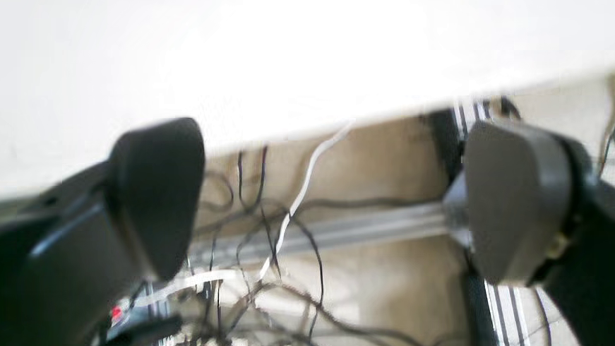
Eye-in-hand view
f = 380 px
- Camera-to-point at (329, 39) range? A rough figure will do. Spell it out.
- Seventeen centimetres
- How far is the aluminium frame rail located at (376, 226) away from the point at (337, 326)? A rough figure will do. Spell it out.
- Twenty-five centimetres
